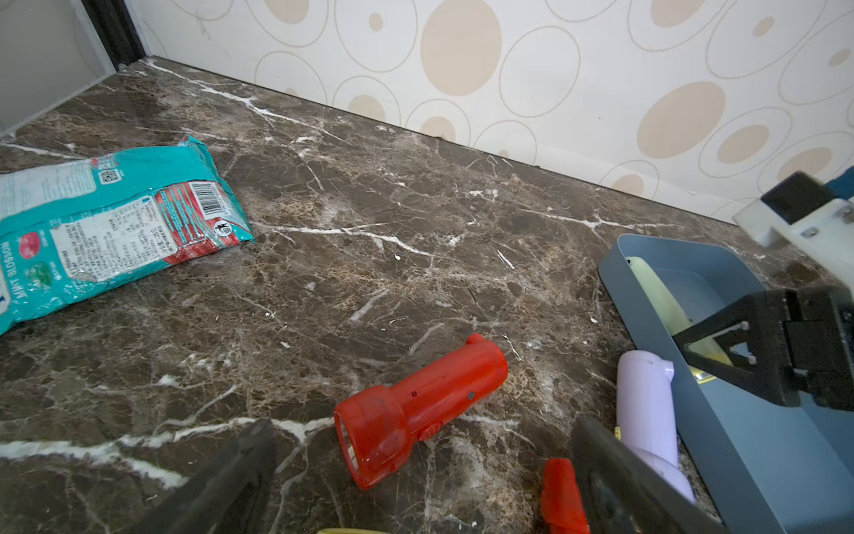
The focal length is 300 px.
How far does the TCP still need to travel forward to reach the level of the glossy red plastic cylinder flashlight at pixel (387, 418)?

5.1 cm

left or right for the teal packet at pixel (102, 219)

left

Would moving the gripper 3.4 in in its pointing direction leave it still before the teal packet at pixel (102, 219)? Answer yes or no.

yes

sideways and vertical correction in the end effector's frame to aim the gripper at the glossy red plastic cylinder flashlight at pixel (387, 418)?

left 2.0 cm, down 5.9 cm

